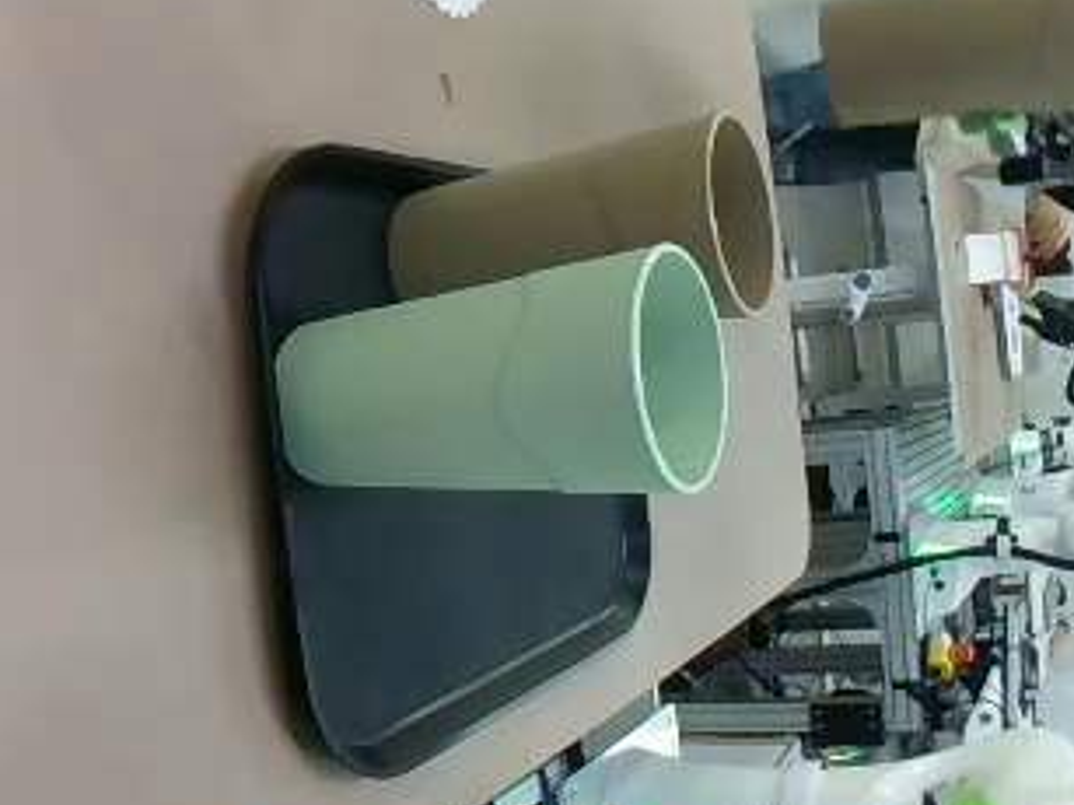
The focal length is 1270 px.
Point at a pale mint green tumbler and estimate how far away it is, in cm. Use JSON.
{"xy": [575, 379], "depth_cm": 40.8}
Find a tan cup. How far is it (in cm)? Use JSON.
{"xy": [683, 180], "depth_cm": 48.5}
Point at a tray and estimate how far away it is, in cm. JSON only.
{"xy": [428, 600], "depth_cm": 56.5}
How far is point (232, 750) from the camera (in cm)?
44.1
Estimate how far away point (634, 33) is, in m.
0.863
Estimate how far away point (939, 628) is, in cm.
252.3
